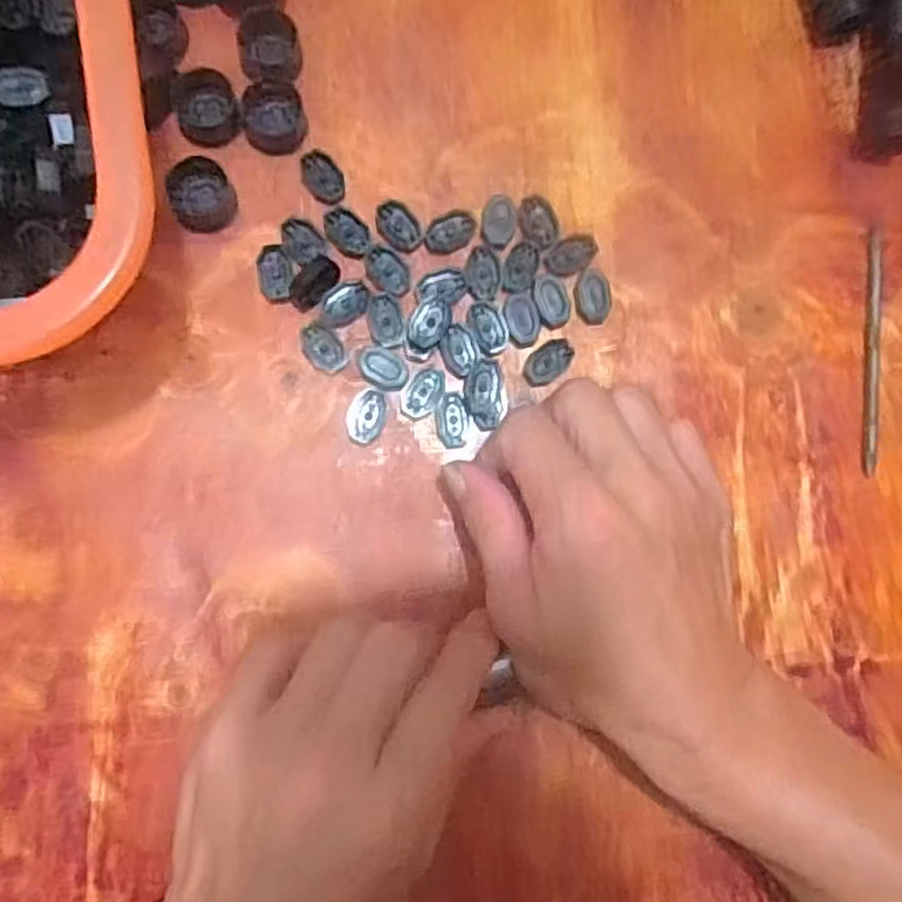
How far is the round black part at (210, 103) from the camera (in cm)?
31.9
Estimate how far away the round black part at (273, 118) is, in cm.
32.4
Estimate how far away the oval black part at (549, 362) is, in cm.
32.8
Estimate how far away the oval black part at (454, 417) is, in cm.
32.1
